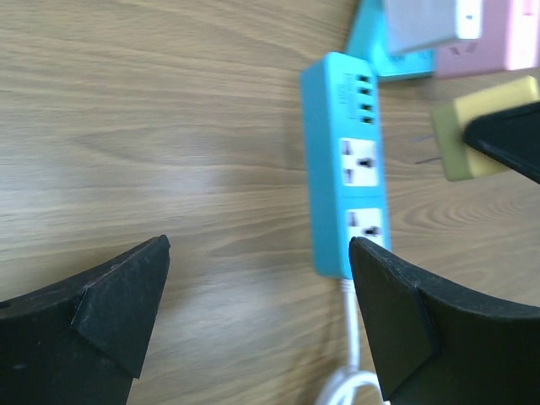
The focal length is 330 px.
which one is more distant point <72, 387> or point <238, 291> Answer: point <238, 291>
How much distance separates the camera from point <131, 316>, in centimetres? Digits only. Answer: 11.1
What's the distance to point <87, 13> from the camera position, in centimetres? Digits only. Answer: 17.4
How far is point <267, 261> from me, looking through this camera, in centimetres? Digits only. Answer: 22.2
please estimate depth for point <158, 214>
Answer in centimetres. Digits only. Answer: 18.7
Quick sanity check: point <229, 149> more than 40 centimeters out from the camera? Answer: no
